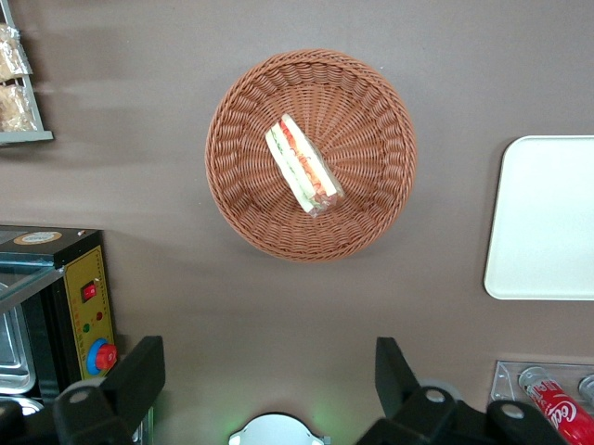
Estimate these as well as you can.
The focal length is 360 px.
side-to-side offset of the sandwich at pixel (x=302, y=167) from fingertips
Answer in cm.
right 1.7 centimeters
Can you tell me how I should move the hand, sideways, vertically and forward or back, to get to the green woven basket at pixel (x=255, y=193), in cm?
not in view
At which pixel can you see the reddish-brown wicker basket, and how far away, in cm?
(x=371, y=121), 51.9 centimeters
